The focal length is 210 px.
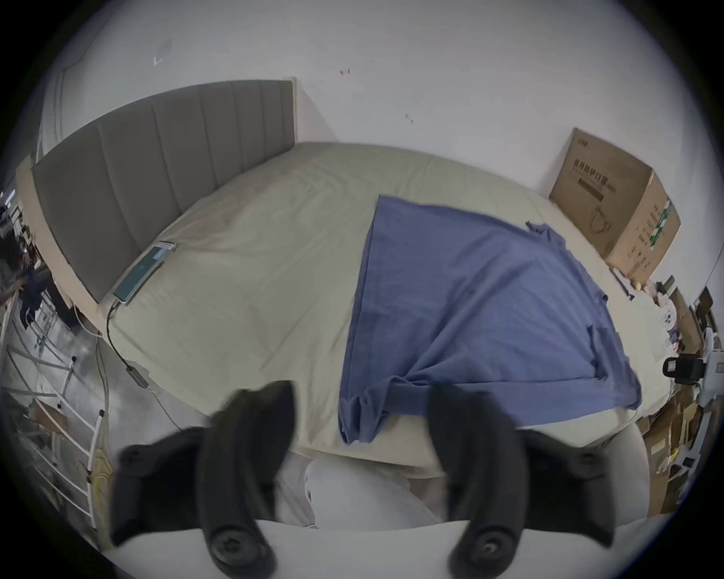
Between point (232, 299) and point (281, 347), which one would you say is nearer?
point (281, 347)

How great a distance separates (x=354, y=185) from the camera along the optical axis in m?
0.52

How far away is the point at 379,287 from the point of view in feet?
0.93

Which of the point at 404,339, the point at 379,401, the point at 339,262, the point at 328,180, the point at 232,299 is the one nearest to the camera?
the point at 379,401

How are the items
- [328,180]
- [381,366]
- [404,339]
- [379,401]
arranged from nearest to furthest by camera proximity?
[379,401] → [381,366] → [404,339] → [328,180]

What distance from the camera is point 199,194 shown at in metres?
0.46

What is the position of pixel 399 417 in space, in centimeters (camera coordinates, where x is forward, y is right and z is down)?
(18.4, 3.6, 12.4)

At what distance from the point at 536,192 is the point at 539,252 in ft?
2.81

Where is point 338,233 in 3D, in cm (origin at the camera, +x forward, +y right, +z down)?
(36.7, -4.3, -10.1)

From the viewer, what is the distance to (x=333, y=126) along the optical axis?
90.2cm

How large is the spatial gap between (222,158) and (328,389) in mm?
728

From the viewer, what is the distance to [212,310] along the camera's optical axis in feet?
0.78

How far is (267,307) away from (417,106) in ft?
3.65

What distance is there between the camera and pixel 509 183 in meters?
0.83

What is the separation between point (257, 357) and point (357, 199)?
39.4 centimetres

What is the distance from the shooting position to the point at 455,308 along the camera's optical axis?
0.26 meters

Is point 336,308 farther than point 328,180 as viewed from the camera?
No

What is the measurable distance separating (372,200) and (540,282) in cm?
39.7

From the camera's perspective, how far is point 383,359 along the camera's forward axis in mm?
212

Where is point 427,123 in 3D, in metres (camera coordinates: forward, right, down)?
(0.817, 0.318, -0.827)

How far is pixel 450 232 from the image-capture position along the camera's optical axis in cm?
39.1

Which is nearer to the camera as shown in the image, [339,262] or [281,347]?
[281,347]

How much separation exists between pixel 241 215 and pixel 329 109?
34.69 inches
